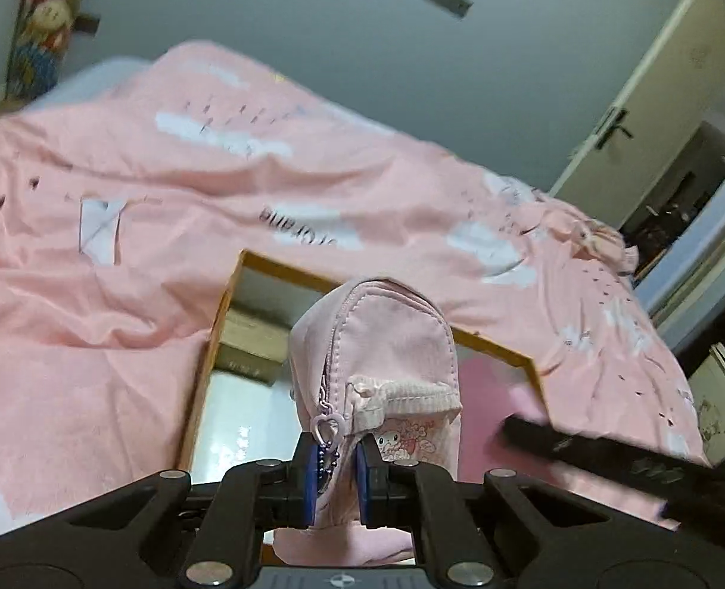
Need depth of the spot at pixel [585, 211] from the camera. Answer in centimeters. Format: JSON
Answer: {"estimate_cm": 214.5}
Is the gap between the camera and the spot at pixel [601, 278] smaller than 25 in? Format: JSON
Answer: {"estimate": false}
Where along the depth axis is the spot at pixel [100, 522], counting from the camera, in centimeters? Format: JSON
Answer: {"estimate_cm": 6.6}
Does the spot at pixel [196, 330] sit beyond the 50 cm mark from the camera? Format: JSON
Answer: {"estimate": false}
